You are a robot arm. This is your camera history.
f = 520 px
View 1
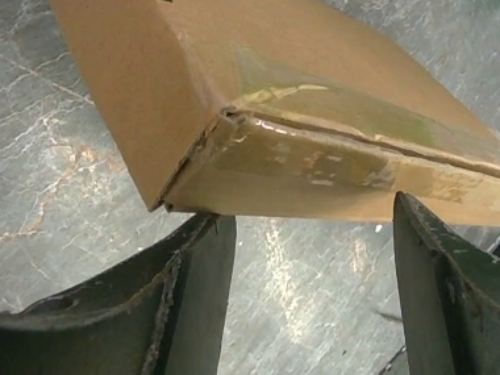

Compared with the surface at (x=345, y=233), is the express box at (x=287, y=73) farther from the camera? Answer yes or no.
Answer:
no
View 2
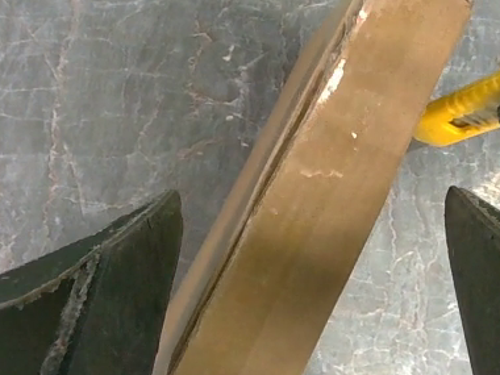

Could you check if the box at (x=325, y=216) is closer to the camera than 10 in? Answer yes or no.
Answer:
yes
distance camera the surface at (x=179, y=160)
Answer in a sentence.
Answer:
From the viewpoint of this photo, the surface at (x=179, y=160) is 10.5 in away.
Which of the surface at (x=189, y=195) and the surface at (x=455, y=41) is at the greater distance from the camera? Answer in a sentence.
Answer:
Between the surface at (x=189, y=195) and the surface at (x=455, y=41), the object deeper in the scene is the surface at (x=189, y=195).
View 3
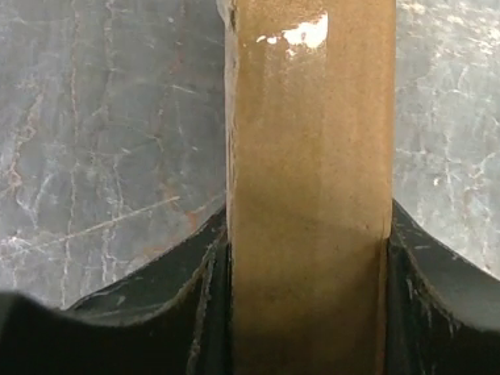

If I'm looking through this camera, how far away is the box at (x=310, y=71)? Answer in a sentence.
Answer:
The distance from the camera to the box at (x=310, y=71) is 3.7 in.
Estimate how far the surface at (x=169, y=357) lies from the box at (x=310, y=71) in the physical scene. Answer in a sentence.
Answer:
In the real scene, the box at (x=310, y=71) and the surface at (x=169, y=357) are separated by 2.1 in, point to point.
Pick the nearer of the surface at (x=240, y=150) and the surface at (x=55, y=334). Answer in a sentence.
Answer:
Looking at the surface at (x=240, y=150) and the surface at (x=55, y=334), the camera sits closer to the surface at (x=55, y=334).
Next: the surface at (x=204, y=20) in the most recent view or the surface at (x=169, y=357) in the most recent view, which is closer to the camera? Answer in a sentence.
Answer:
Checking the surface at (x=204, y=20) in the most recent view against the surface at (x=169, y=357) in the most recent view, the one with less depth is the surface at (x=169, y=357) in the most recent view.
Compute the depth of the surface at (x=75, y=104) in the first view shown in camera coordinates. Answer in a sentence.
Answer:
The surface at (x=75, y=104) in the first view shown has a depth from the camera of 8.4 in.
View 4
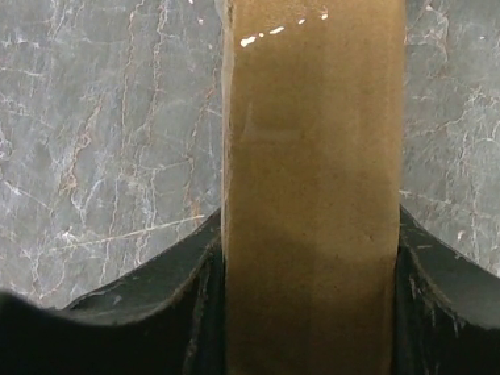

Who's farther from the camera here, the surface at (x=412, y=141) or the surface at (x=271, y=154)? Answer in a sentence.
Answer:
In terms of distance to the camera, between the surface at (x=412, y=141) and the surface at (x=271, y=154) the larger belongs to the surface at (x=412, y=141).
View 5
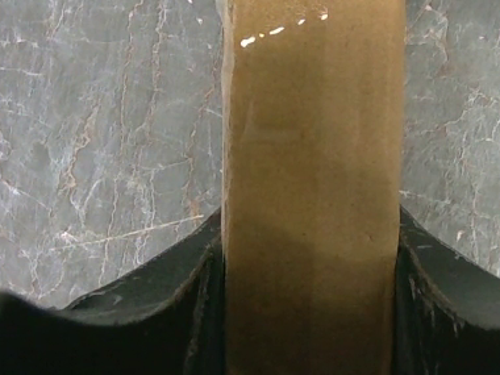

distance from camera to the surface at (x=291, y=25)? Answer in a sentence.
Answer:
The surface at (x=291, y=25) has a depth from the camera of 3.4 in.
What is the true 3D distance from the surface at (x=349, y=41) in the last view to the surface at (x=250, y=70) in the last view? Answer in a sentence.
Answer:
distance from the surface at (x=349, y=41) in the last view to the surface at (x=250, y=70) in the last view is roughly 0.7 in
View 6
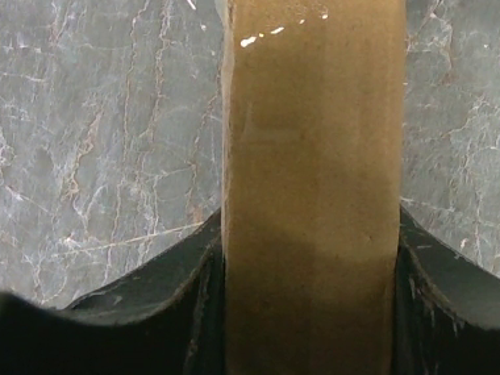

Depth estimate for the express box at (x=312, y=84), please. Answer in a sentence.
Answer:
The depth of the express box at (x=312, y=84) is 3.5 in.
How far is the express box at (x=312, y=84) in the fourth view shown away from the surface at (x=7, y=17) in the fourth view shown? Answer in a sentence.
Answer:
The distance separating the express box at (x=312, y=84) in the fourth view shown and the surface at (x=7, y=17) in the fourth view shown is roughly 9.6 in.
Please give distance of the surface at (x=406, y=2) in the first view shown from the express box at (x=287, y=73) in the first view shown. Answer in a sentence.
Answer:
In the real scene, the surface at (x=406, y=2) in the first view shown and the express box at (x=287, y=73) in the first view shown are separated by 9.6 in, point to point.
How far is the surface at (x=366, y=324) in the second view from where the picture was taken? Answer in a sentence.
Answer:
From the lens, the surface at (x=366, y=324) in the second view is about 10.6 in away.
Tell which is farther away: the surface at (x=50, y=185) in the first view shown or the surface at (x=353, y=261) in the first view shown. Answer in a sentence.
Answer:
Checking the surface at (x=50, y=185) in the first view shown against the surface at (x=353, y=261) in the first view shown, the farther from the camera turns out to be the surface at (x=353, y=261) in the first view shown.
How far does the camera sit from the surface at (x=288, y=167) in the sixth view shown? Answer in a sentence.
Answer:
The estimated depth of the surface at (x=288, y=167) in the sixth view shown from the camera is 3.6 in.
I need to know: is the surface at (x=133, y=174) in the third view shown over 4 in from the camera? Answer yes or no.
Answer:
yes
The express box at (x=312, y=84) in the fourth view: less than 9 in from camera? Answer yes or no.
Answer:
yes
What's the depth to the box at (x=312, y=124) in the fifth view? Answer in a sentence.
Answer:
The z-distance from the camera to the box at (x=312, y=124) in the fifth view is 3.5 in.
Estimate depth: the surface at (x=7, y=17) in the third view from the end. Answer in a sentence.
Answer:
The camera depth at the surface at (x=7, y=17) in the third view from the end is 10.9 in.
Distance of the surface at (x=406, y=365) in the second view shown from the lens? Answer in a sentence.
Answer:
Along the camera's viewing axis, the surface at (x=406, y=365) in the second view shown is 10.6 in out.
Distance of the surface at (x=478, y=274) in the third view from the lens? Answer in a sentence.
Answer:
In camera coordinates, the surface at (x=478, y=274) in the third view has a depth of 3.4 in.
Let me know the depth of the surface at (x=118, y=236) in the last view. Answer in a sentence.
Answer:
The surface at (x=118, y=236) in the last view appears at a camera distance of 10.7 in.
